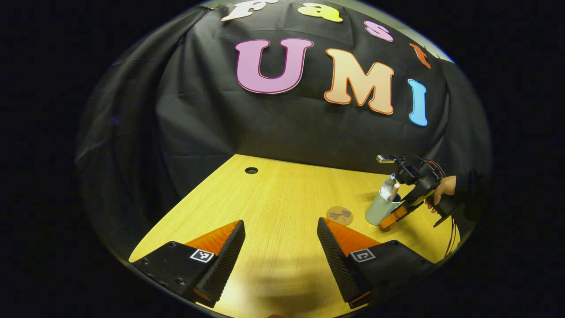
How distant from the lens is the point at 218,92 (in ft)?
1.554

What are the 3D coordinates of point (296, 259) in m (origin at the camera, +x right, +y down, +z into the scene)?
(0.029, 0.219, 0.218)

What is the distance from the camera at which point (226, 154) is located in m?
0.631

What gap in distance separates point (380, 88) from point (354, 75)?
14.1 cm

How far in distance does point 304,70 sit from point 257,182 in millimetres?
505

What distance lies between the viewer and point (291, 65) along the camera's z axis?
408 millimetres

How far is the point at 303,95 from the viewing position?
1.584 feet

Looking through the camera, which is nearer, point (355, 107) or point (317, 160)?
point (355, 107)

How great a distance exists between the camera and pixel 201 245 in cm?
7.9

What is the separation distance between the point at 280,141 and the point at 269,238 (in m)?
0.449

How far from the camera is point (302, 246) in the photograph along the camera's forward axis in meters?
0.251

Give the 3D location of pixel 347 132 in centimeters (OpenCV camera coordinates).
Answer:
(28.2, -14.7, 55.3)

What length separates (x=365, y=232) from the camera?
0.932ft

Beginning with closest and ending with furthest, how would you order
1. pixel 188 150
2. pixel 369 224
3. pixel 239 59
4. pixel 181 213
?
pixel 181 213 < pixel 369 224 < pixel 239 59 < pixel 188 150

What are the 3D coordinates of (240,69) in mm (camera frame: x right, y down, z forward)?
(-164, -416, 424)

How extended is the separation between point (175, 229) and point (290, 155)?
55.8 cm

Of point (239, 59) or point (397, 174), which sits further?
point (239, 59)

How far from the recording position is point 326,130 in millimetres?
560

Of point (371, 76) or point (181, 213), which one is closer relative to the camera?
point (181, 213)

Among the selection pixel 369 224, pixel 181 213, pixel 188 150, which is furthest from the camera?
pixel 188 150

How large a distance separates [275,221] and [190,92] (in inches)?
25.13

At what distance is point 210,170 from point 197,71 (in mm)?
536

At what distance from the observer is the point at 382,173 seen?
62.1 cm
